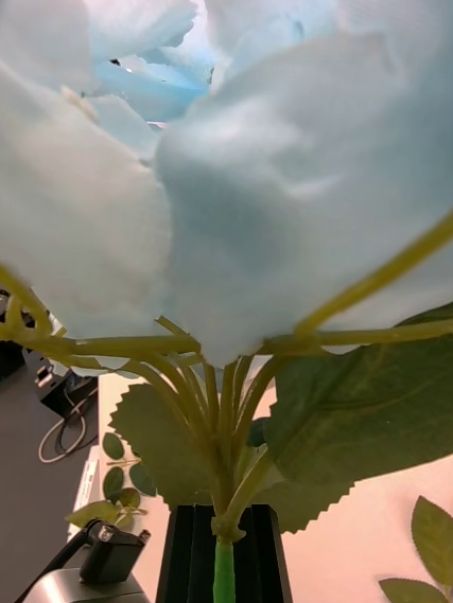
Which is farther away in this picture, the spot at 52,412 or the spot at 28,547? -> I'd go with the spot at 52,412.
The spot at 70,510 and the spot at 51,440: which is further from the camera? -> My answer is the spot at 51,440.
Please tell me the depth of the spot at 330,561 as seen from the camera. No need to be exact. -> Approximately 0.4 meters.
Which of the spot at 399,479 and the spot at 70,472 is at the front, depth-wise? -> The nearer one is the spot at 399,479.
